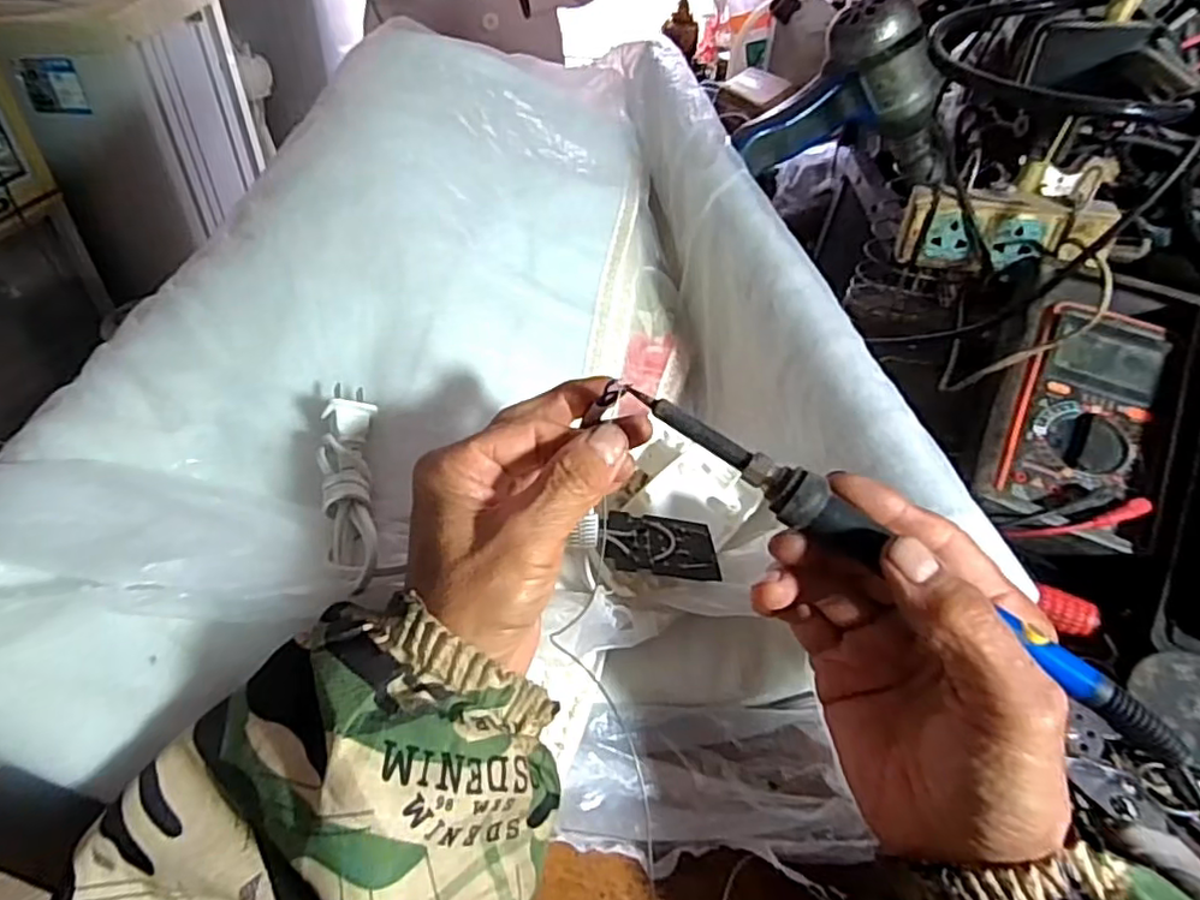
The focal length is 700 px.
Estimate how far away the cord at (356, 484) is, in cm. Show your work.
Opposite edges: (332, 394), (366, 592)
Actual size ≈ 9.9 cm
Size in pixels = sqrt((366 - 332)^2 + (592 - 394)^2) = 201 px
Distance = focal length * actual size / size in pixels = 700 * 9.9 / 201 = 34.5 cm
